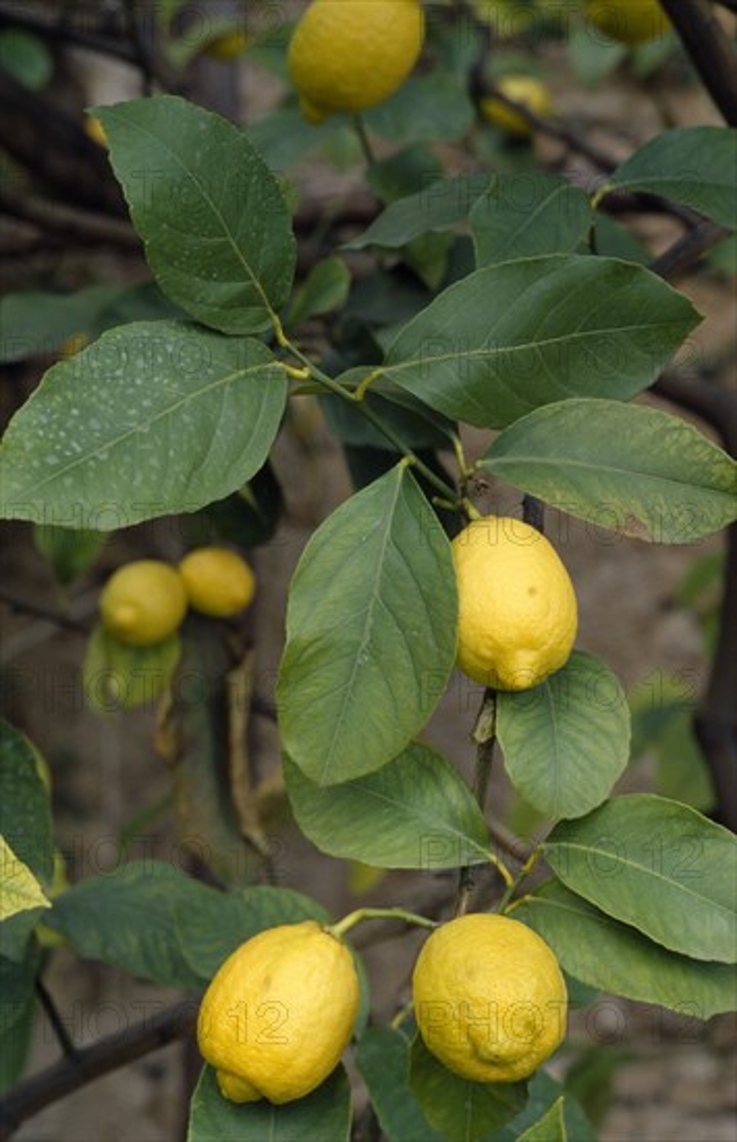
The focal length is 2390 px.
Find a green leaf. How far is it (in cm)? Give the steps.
Position in the image: (366, 634)
Edge pixels: (333, 783), (403, 464)
Apparent size = sqrt((403 - 333)^2 + (783 - 464)^2) = 327 px
Physical size: about 12.1 cm
Depth = focal length * physical size / apparent size = 2390 * 12.1 / 327 = 88.4 cm
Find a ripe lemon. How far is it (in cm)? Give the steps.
Position in the image: (279, 1014)
Edge pixels: (233, 1101), (324, 931)
Apparent size = sqrt((324 - 233)^2 + (1101 - 931)^2) = 193 px
Physical size: about 7.2 cm
Depth = focal length * physical size / apparent size = 2390 * 7.2 / 193 = 89.2 cm
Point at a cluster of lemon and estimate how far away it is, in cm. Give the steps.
Position in the image: (322, 993)
Edge pixels: (198, 1022), (563, 989)
Apparent size = sqrt((563 - 198)^2 + (1022 - 989)^2) = 366 px
Physical size: about 13.4 cm
Depth = focal length * physical size / apparent size = 2390 * 13.4 / 366 = 87.5 cm
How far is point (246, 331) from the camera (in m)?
0.940
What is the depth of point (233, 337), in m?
0.938
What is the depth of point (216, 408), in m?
0.905
